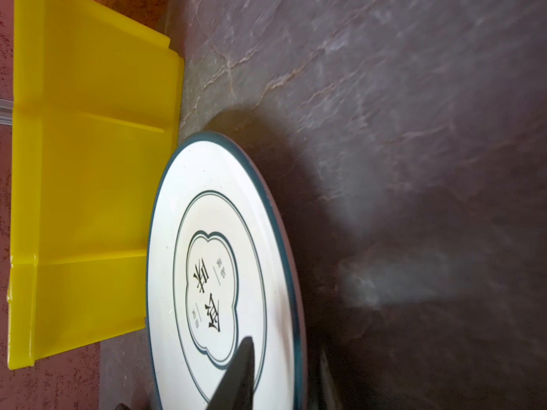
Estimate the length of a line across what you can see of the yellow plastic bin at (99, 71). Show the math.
Actual span: about 22.8 cm
Edge pixels: (91, 342), (99, 4)
Apparent span = sqrt((99 - 91)^2 + (342 - 4)^2) = 338 px
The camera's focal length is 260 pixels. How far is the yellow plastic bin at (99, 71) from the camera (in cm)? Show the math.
Distance = focal length * actual span / apparent span = 260 * 22.8 / 338 = 17.5 cm
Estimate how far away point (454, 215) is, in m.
0.067
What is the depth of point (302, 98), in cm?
11.2
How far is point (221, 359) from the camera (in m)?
0.144
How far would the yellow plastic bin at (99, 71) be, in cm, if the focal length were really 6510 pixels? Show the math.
Distance = focal length * actual span / apparent span = 6510 * 22.8 / 338 = 439.1 cm
